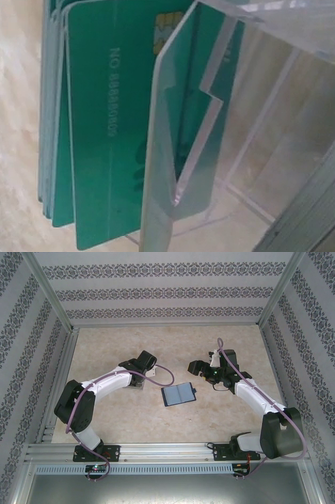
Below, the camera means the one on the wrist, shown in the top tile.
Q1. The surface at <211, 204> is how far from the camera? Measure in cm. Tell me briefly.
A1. Measured from the camera, the surface at <211, 204> is 19.6 centimeters away.

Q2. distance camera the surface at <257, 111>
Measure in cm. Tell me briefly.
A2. In camera coordinates, the surface at <257, 111> has a depth of 16.6 centimeters.

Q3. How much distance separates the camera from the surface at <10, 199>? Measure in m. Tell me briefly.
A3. Along the camera's viewing axis, the surface at <10, 199> is 0.398 meters out.

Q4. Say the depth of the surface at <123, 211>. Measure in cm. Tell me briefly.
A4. The camera sees the surface at <123, 211> at a depth of 14.1 centimeters.

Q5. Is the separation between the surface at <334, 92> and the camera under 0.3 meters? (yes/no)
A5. Yes

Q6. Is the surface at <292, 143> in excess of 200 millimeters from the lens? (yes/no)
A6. No

